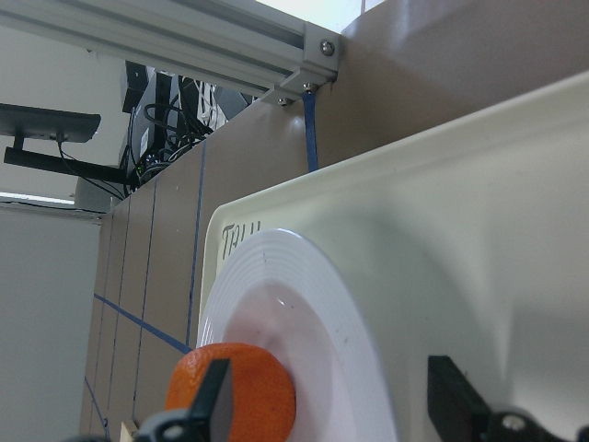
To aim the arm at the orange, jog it 1.2 in left and 2.1 in down.
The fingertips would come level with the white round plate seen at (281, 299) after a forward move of 3.7 in.
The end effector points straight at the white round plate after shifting 0.8 in left and 0.1 in up.
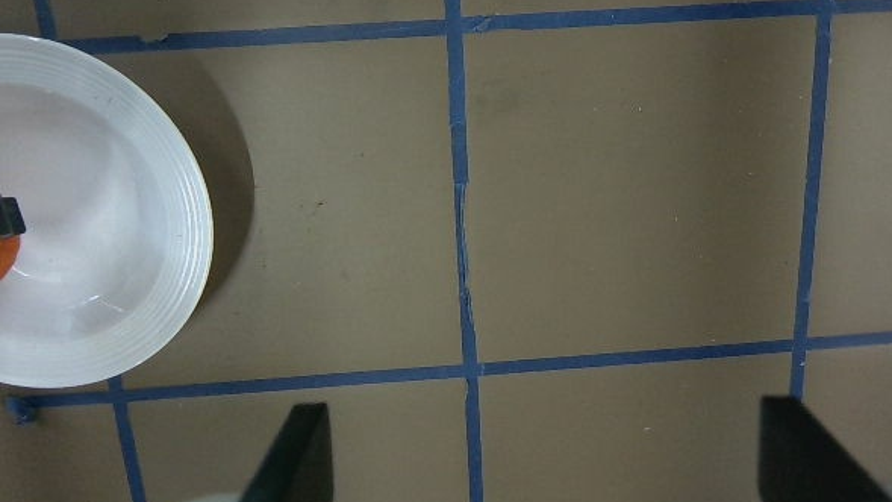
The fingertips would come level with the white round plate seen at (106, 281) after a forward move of 11.5 in.
